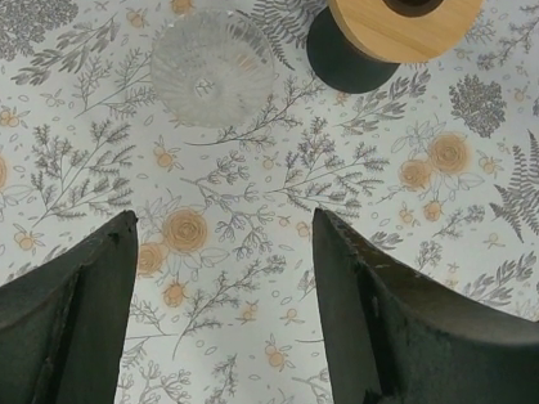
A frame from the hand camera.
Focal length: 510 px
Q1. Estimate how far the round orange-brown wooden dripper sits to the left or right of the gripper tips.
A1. right by 104 millimetres

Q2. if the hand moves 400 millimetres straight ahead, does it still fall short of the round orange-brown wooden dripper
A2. no

